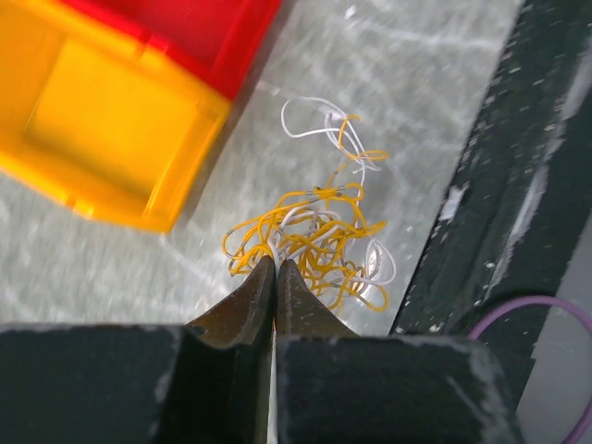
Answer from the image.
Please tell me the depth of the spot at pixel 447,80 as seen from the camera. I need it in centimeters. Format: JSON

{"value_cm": 30.9}

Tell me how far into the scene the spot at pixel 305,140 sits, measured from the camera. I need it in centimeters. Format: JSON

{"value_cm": 31.7}

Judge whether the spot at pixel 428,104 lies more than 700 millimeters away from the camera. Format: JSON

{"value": false}

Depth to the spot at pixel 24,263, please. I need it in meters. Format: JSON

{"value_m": 0.334}

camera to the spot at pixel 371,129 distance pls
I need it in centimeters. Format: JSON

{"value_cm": 31.4}

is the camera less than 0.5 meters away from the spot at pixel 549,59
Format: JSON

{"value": true}

